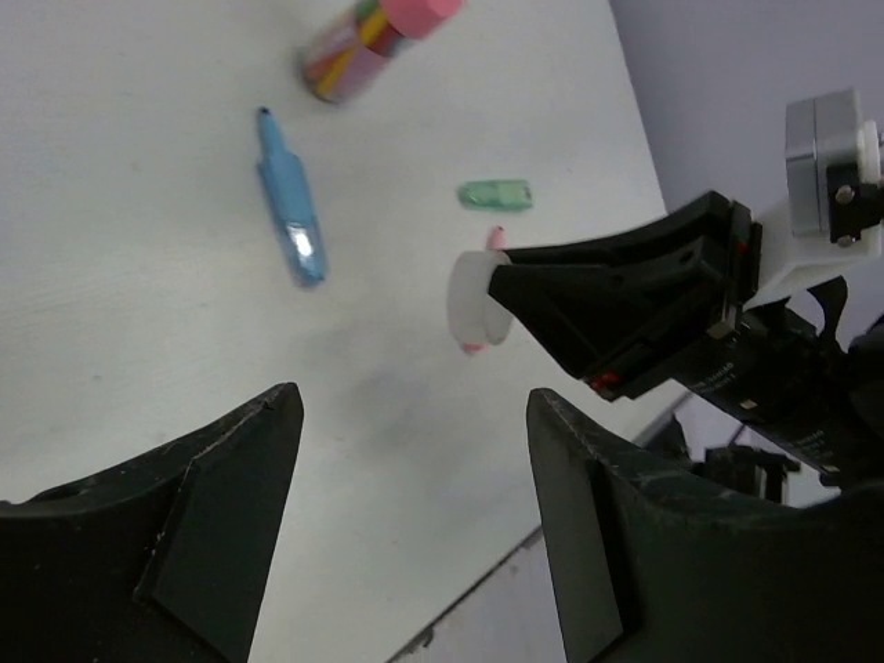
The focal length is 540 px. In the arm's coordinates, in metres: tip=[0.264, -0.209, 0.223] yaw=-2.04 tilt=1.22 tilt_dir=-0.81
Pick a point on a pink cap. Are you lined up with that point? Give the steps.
Pink cap: pixel (416, 26)
Where the gripper would land if lowered straight down: (182, 421)
Offset right in the picture ≈ 0.073 m
Offset up in the picture ≈ 0.220 m
Picture right, in the arm's axes = (cos(yaw), sin(yaw)) = (cos(-2.04), sin(-2.04)) = (-0.452, -0.892)
Picture up, in the arm's axes = (-sin(yaw), cos(yaw)) = (0.892, -0.452)
Move = offset right · picture right + offset up · picture up = 0.073 · (-0.452, -0.892) + 0.220 · (0.892, -0.452) = (0.163, -0.165) m
New position = tip + move = (0.264, -0.209) + (0.163, -0.165) = (0.427, -0.374) m
Length of the move = √(0.163² + (-0.165)²) = 0.232 m
Lined up (within 0.02 m)? 0.232 ≥ 0.02, so no
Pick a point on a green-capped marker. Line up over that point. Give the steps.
Green-capped marker: pixel (495, 194)
Where the gripper would land if lowered straight down: (182, 421)
Offset right in the picture ≈ 0.235 m
Offset up in the picture ≈ 0.203 m
Picture right, in the arm's axes = (cos(yaw), sin(yaw)) = (cos(-2.04), sin(-2.04)) = (-0.452, -0.892)
Picture up, in the arm's axes = (-sin(yaw), cos(yaw)) = (0.892, -0.452)
Move = offset right · picture right + offset up · picture up = 0.235 · (-0.452, -0.892) + 0.203 · (0.892, -0.452) = (0.075, -0.301) m
New position = tip + move = (0.264, -0.209) + (0.075, -0.301) = (0.339, -0.510) m
Length of the move = √(0.075² + (-0.301)²) = 0.310 m
Lined up before the move (within 0.02 m)? 0.310 ≥ 0.02, so no
